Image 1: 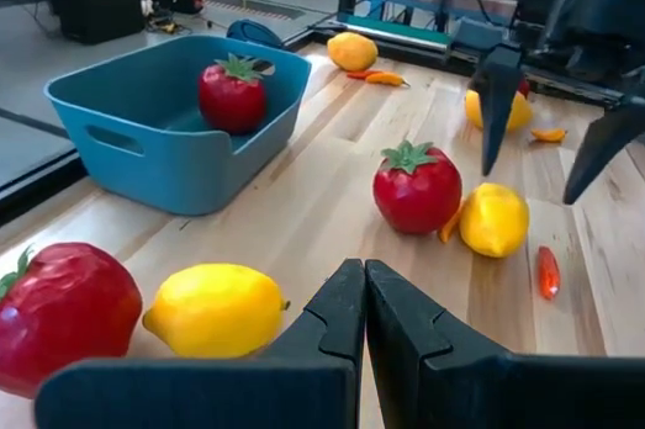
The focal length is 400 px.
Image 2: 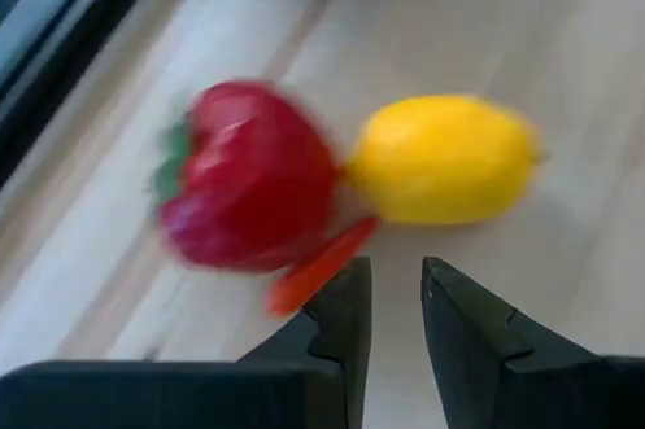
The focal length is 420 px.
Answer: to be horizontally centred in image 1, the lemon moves right.
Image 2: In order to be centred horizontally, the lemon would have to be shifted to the left.
